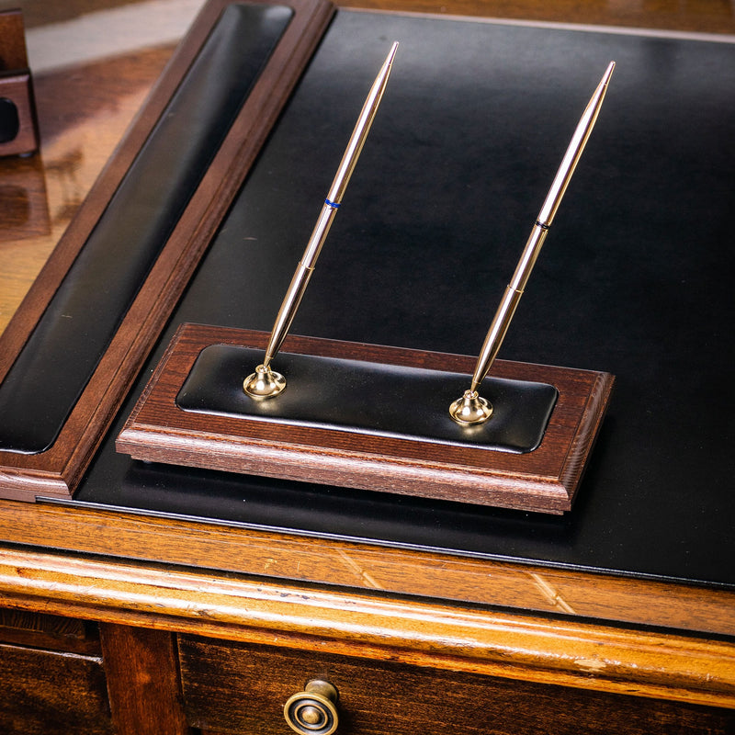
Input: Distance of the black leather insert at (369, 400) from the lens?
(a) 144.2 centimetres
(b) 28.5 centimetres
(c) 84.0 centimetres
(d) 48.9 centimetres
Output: c
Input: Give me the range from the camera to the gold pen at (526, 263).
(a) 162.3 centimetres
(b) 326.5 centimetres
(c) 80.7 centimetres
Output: c
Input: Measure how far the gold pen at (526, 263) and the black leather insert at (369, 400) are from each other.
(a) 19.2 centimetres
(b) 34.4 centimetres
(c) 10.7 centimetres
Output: c
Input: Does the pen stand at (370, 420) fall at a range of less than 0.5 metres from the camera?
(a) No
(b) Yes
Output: a
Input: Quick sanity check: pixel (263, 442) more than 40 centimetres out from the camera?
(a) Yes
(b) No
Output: a
